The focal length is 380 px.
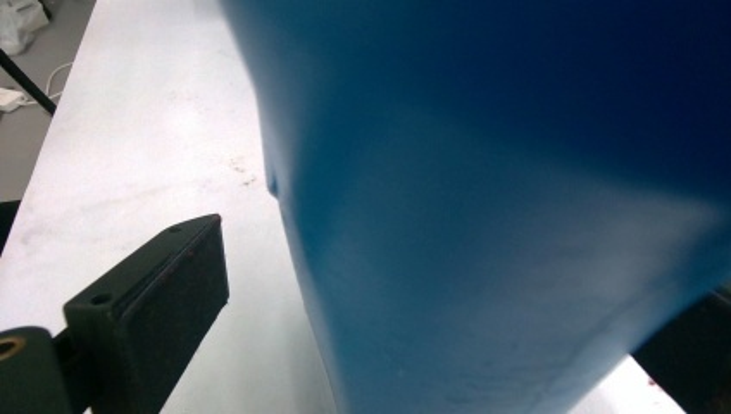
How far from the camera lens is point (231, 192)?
0.704 feet

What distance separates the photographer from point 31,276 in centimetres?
17.7

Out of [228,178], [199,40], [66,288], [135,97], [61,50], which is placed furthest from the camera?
[61,50]

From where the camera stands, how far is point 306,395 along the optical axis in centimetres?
14.6

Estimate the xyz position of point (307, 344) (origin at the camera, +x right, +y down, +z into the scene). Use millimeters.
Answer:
(-24, 58, 159)

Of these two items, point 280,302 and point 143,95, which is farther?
point 143,95

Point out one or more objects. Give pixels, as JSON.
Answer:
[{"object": "bottle", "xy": [518, 173]}]

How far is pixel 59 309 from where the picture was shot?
166 millimetres

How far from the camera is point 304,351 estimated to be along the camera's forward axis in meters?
0.157

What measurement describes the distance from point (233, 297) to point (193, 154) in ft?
0.355

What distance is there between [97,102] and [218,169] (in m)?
0.124

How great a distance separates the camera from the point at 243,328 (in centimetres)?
16.3

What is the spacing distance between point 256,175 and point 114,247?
0.082 meters

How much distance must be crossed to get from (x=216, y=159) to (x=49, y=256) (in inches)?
3.81

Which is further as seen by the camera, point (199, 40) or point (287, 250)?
point (199, 40)

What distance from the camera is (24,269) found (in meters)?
0.179

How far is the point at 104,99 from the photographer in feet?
0.890

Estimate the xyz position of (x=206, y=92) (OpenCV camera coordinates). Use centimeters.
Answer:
(-11.9, -8.7, 28.0)
